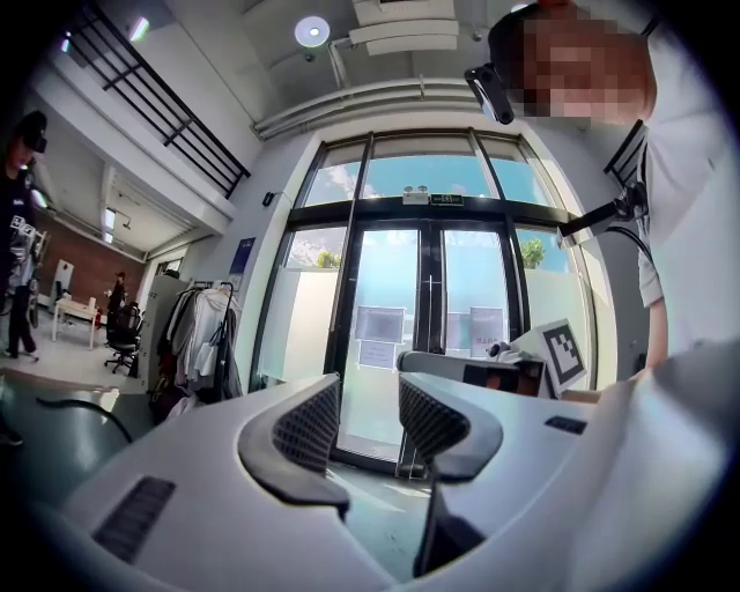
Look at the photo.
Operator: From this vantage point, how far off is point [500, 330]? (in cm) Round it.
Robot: 126cm
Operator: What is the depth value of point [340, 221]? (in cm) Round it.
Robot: 198cm
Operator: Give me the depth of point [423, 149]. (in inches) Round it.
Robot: 86in
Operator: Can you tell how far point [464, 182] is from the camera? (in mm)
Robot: 1834mm
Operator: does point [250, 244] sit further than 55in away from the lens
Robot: yep
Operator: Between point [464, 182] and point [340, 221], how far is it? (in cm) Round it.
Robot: 166cm
